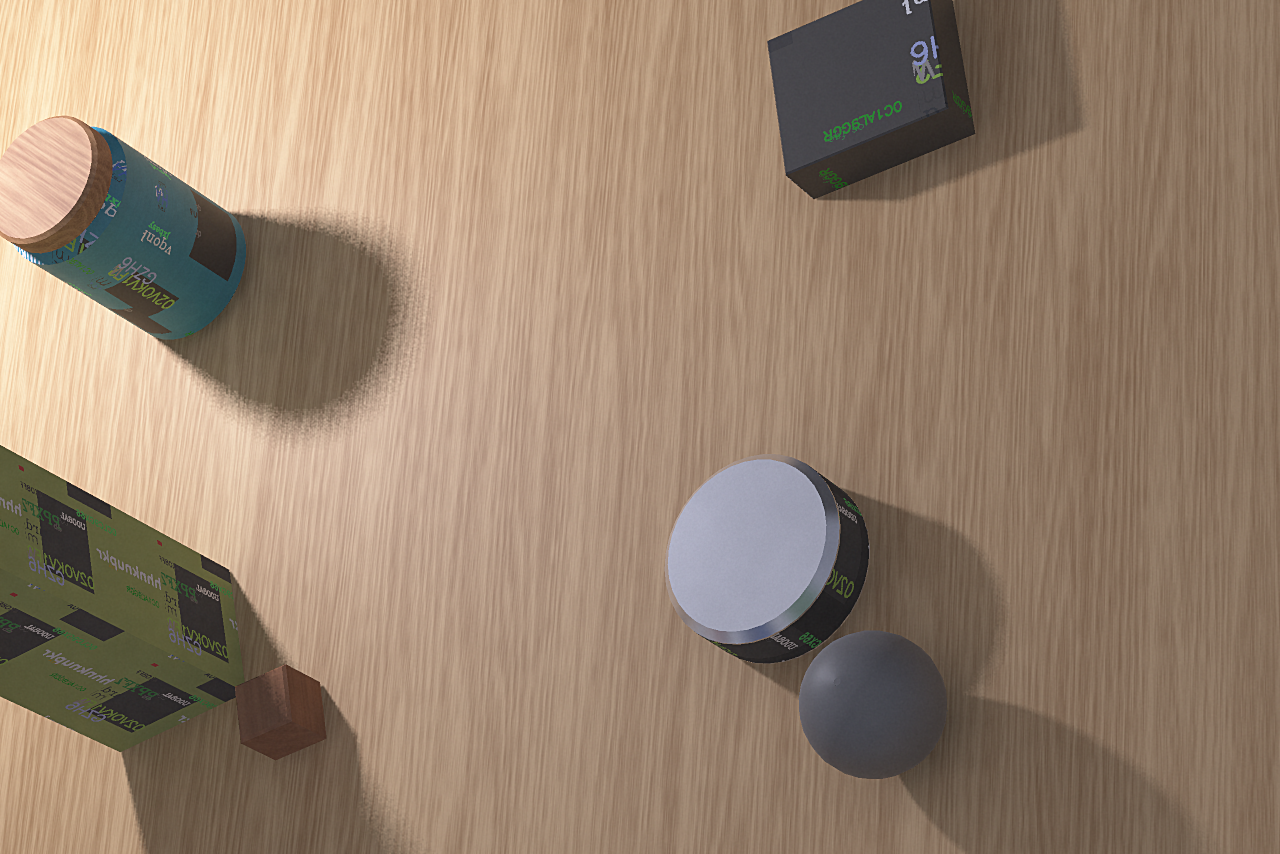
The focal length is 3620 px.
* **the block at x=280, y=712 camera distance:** 1.63 metres
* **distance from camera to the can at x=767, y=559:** 1.51 metres
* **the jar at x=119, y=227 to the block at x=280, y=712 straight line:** 0.25 metres
